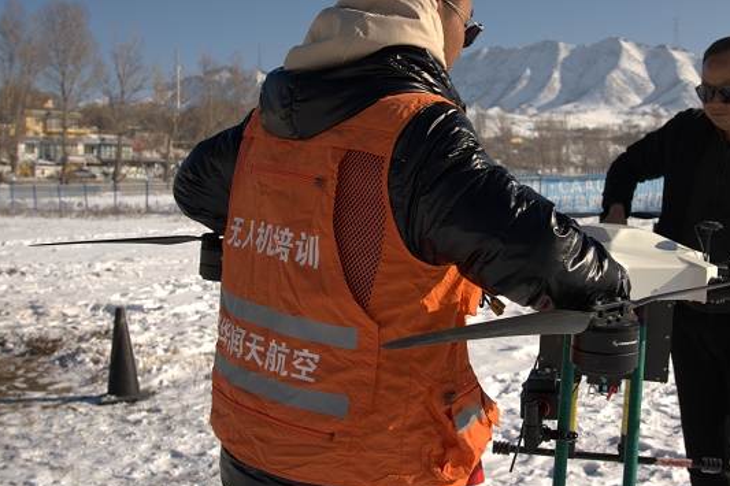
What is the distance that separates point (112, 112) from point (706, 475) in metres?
61.6

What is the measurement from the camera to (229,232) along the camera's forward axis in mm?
1793

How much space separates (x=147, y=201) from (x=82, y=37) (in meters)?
31.4

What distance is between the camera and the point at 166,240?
2610mm

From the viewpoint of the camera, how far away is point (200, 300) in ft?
32.4

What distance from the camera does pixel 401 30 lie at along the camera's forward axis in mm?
1497

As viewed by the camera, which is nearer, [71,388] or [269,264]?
[269,264]

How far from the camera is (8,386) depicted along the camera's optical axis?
6.73 metres

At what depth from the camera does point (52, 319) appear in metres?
9.37

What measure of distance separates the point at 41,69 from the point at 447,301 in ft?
217

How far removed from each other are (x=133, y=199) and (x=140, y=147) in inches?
918

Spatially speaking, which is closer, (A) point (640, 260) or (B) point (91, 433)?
(A) point (640, 260)

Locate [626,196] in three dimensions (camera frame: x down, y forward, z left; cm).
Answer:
(-20, 316, -113)

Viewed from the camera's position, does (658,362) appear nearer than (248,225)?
No

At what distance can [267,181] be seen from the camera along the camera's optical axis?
1615mm

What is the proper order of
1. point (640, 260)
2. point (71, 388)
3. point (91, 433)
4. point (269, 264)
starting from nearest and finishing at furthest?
1. point (269, 264)
2. point (640, 260)
3. point (91, 433)
4. point (71, 388)

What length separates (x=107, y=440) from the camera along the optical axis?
5280mm

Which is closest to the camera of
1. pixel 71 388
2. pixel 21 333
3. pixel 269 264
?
pixel 269 264

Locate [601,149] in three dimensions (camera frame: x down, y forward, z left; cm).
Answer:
(-794, 6267, -2032)

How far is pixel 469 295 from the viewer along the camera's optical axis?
5.31 feet

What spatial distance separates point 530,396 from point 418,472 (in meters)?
0.55

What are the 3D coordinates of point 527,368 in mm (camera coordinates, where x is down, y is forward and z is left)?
(1030, 6214, -1343)

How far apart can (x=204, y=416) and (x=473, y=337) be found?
4.46 metres
